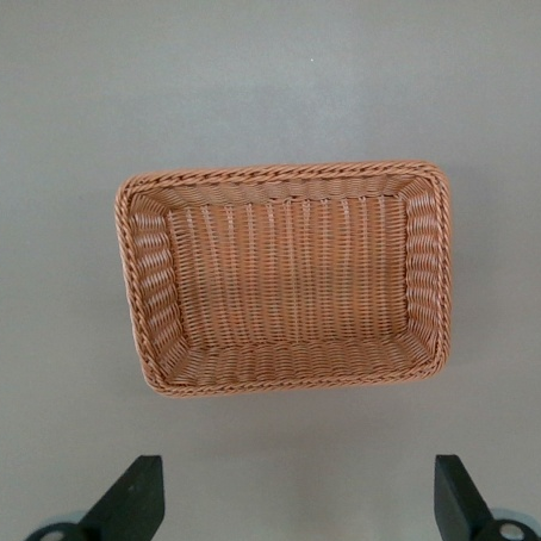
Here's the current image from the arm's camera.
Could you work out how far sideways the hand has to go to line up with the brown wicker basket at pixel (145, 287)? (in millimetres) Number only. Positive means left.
+187
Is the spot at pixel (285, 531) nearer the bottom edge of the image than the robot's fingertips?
yes
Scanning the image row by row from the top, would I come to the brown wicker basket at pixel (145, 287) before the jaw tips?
yes
